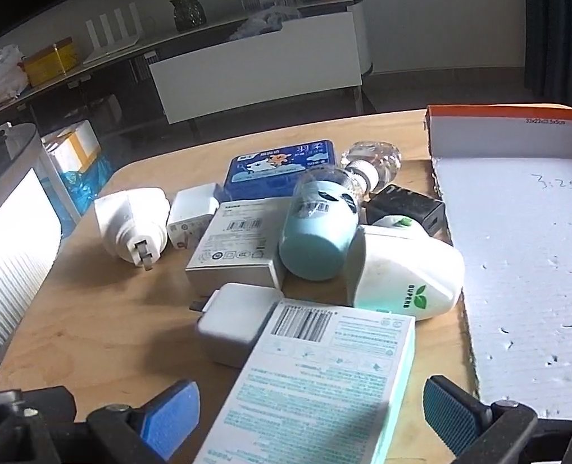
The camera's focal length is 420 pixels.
the bandage box at (308, 395) range from camera ... 6 inches.
the white barcoded carton at (235, 249) distance from lens ... 10 inches.
the white plug adapter at (128, 224) camera range ... 11 inches.
sensor-to-white charger cube at (232, 321) distance ... 8 inches.
the blue tin at (279, 167) camera range ... 13 inches.
farthest of the point at (527, 267) and the point at (569, 331) ... The point at (527, 267).
